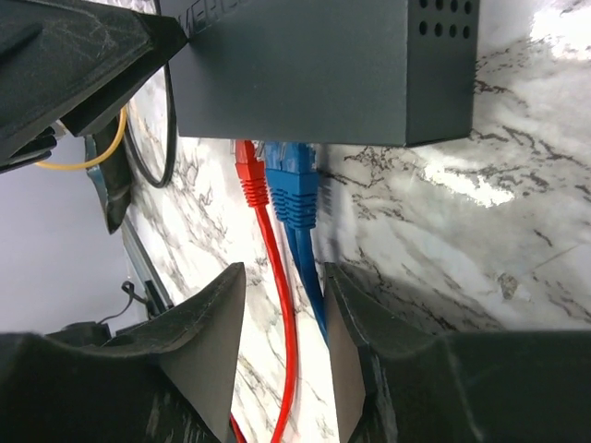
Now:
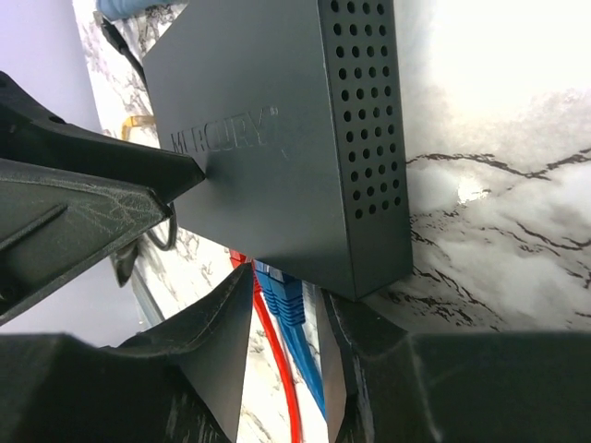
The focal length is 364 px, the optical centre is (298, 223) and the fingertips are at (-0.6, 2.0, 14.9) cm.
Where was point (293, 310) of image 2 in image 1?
[304, 208]
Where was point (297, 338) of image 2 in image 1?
[303, 245]
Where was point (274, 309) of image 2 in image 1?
[282, 213]
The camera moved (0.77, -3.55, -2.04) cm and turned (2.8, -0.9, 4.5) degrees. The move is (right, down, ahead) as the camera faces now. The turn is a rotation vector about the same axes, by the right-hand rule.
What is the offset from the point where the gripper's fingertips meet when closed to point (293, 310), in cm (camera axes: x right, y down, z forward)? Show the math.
In image 1: (304, 208)
Lens distortion: small
Without the rotation = (304, 208) rotated by (-2.8, 0.9, -4.5) degrees = (309, 225)
Disparity in y = 225 - 310 = -85 px
Pixels from centre = 225 - 223 = 2 px
Depth = (focal length * move down - pixels from centre * move ahead) / disparity = (364 * (-3.55) - 2 * (-2.04)) / (-85) = (-1292.2 - (-4.08)) / (-85) = -1288.12 / (-85) = 15.2 cm
Right of the camera = (x - centre x) * depth / focal length = (293 - 298) * 15.2 / 364 = -0.2 cm
Down from the camera = (y - centre y) * depth / focal length = (310 - 223) * 15.2 / 364 = 3.6 cm
Offset = (right, down, depth) - fingertips = (-0.2, 3.6, 15.2) - (-0.6, 2.0, 14.9) = (0.4, 1.6, 0.3) cm
Between the fingers? maybe
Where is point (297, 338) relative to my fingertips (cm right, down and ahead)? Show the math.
In image 1: (303, 245)
Lens distortion: small
Without the rotation = (303, 245) rotated by (-2.8, 0.9, -4.5) degrees = (311, 262)
Disparity in y = 262 - 338 = -76 px
Pixels from centre = 262 - 223 = 39 px
Depth = (focal length * move down - pixels from centre * move ahead) / disparity = (364 * (-3.55) - 39 * (-2.04)) / (-76) = (-1292.2 - (-79.56)) / (-76) = -1212.64 / (-76) = 16.0 cm
Right of the camera = (x - centre x) * depth / focal length = (297 - 298) * 16.0 / 364 = 0.0 cm
Down from the camera = (y - centre y) * depth / focal length = (338 - 223) * 16.0 / 364 = 5.1 cm
Offset = (right, down, depth) - fingertips = (0.0, 5.1, 16.0) - (-0.6, 2.0, 14.9) = (0.6, 3.1, 1.1) cm
Between the fingers? no
